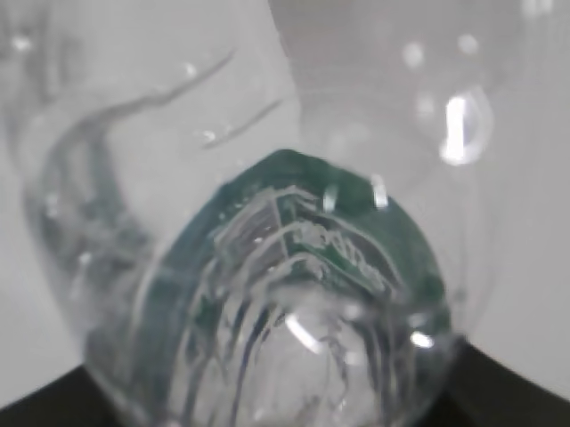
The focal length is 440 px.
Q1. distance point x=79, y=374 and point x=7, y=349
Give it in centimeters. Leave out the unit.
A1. 33.0

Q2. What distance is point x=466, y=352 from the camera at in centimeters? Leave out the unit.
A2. 8.2

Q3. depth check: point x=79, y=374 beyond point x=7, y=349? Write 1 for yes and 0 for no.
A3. 0

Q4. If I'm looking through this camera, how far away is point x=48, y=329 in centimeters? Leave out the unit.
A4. 36.9

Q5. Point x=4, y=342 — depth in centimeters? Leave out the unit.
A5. 33.3

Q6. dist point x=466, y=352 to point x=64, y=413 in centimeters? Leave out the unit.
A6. 6.8

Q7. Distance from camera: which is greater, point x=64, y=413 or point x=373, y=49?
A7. point x=373, y=49

